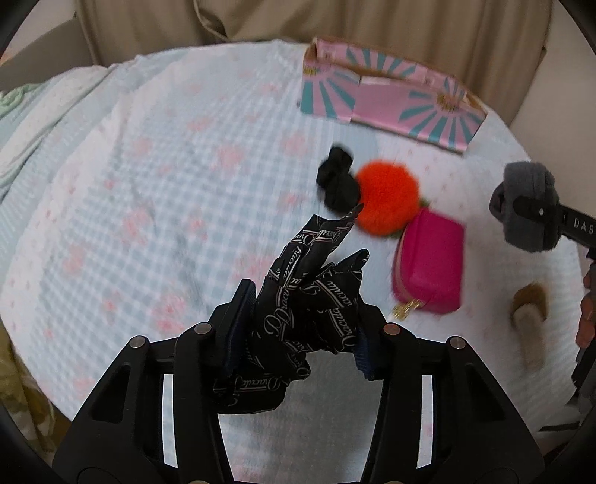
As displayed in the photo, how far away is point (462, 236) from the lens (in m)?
0.20

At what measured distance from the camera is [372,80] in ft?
0.87

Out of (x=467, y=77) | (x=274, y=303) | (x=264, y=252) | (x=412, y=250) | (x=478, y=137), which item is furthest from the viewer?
(x=467, y=77)

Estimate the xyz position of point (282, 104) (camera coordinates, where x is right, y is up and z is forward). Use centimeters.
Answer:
(-2.7, 21.9, 36.0)

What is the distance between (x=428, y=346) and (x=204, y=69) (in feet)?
2.21

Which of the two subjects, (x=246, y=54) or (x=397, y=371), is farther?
(x=246, y=54)

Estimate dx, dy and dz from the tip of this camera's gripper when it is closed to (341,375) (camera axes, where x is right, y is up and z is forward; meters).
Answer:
(0.035, -0.084, 0.027)

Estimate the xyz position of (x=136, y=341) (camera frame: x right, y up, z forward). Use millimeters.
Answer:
(-61, -43, 63)

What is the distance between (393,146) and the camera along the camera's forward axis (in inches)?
12.74

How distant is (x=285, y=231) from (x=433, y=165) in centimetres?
26.0

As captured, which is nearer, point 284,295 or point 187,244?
point 284,295

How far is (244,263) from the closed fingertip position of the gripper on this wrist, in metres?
0.09

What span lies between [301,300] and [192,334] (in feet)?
0.16

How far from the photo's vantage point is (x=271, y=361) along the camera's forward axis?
0.08 meters

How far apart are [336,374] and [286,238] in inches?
5.35

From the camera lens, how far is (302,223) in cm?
23.9

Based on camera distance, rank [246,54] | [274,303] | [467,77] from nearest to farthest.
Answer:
[274,303] < [246,54] < [467,77]

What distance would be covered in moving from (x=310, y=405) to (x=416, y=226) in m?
0.19

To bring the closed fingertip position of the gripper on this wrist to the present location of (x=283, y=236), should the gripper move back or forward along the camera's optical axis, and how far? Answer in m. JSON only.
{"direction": "forward", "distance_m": 0.098}

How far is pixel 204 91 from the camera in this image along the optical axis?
1.261ft

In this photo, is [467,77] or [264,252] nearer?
[264,252]

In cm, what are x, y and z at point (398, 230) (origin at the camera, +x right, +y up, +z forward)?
(10.5, -0.2, 22.4)

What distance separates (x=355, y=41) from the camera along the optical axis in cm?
62.7

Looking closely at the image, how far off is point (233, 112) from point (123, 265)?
0.940 feet

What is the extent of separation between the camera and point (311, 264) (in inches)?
4.29

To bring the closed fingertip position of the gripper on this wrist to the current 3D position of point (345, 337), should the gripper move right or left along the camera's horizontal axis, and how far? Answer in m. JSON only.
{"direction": "right", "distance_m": 0.019}

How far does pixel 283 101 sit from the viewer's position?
0.36 metres
